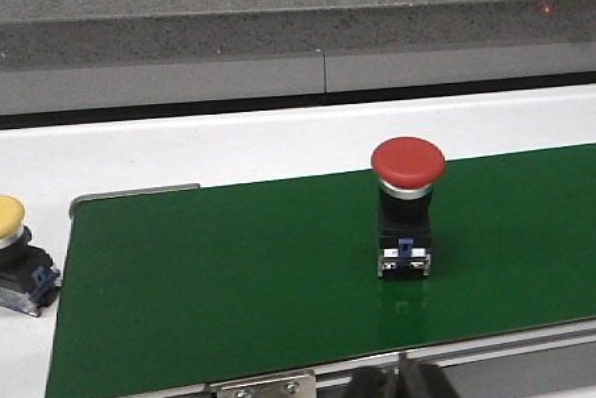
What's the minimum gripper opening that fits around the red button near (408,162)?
Close to 37 millimetres.

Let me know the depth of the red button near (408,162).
I'd estimate 318 millimetres.

